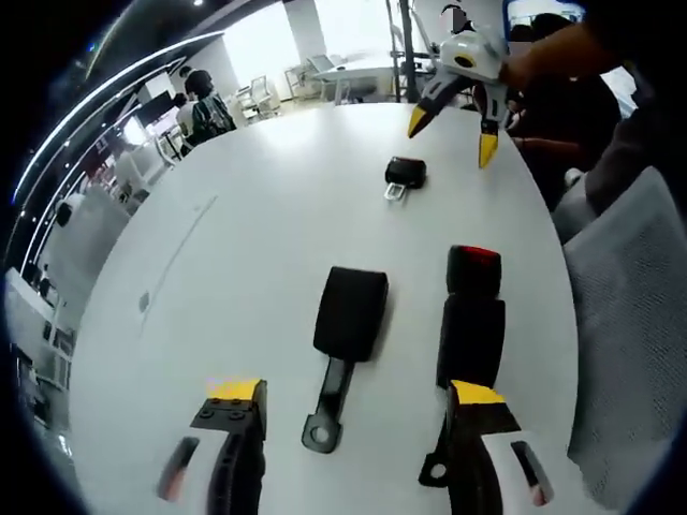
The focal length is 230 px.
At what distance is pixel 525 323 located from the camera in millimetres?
168

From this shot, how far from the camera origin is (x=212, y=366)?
0.646ft

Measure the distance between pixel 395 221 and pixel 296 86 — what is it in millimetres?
4299

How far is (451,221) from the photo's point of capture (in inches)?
9.60

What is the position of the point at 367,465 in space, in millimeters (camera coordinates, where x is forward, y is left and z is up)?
(133, -11, -153)

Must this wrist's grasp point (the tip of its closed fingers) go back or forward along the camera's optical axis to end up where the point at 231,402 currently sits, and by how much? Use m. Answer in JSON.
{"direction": "back", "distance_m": 0.046}

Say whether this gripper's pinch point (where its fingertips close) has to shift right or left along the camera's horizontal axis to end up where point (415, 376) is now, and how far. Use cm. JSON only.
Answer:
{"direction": "right", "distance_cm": 4.8}

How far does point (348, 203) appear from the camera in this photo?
0.28m

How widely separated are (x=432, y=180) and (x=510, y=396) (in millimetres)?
279

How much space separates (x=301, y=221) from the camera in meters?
0.28

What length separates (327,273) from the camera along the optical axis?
0.23 meters

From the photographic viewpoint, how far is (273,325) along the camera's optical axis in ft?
0.70

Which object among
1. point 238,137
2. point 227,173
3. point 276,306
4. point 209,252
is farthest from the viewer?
point 238,137

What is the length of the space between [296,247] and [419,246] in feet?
0.45

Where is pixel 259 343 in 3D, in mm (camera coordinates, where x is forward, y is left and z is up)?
(204, 93, -70)

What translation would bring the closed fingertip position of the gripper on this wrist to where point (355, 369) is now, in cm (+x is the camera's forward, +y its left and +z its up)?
(6.4, 0.1, -2.2)

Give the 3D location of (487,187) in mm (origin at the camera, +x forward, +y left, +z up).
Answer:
(268, -192, 123)

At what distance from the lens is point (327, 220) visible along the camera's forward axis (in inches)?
10.78

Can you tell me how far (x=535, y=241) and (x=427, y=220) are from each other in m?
0.14

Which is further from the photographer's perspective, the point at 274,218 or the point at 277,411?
the point at 274,218

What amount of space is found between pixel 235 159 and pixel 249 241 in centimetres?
33.1

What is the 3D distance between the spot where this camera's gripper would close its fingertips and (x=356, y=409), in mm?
69

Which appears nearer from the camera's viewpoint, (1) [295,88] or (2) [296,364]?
(2) [296,364]

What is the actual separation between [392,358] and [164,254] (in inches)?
16.66

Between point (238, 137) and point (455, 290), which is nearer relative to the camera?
point (455, 290)

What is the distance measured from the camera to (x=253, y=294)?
0.24 meters

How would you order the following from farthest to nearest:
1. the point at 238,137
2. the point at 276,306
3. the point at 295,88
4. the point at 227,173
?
the point at 295,88 > the point at 238,137 > the point at 227,173 > the point at 276,306
